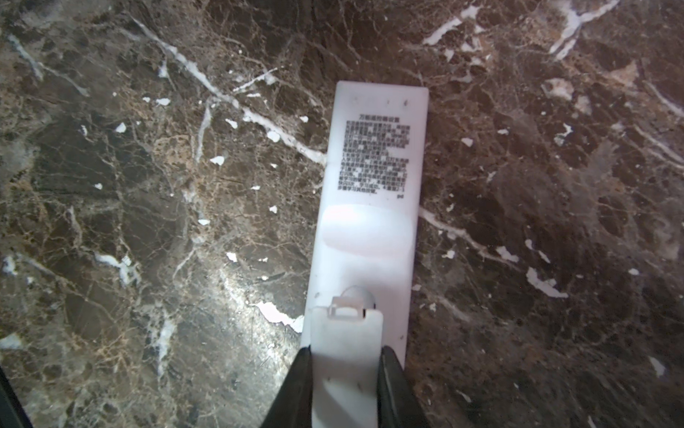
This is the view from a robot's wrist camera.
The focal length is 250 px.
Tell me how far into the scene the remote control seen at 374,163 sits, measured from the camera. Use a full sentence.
The remote control seen at 374,163 lies at roughly 121 mm from the camera.

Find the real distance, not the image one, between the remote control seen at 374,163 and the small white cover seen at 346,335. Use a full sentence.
The distance of the remote control seen at 374,163 from the small white cover seen at 346,335 is about 73 mm.

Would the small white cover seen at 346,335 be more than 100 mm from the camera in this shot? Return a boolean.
false

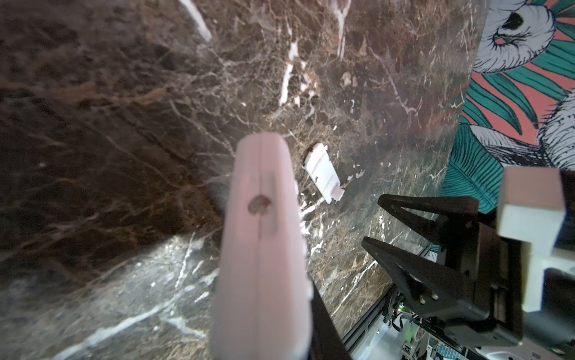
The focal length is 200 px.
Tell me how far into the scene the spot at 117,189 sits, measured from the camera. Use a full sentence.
The spot at 117,189 lies at roughly 86 mm from the camera.

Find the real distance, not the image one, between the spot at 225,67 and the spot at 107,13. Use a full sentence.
The distance of the spot at 225,67 from the spot at 107,13 is about 47 mm.

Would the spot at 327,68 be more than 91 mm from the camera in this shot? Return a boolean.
true

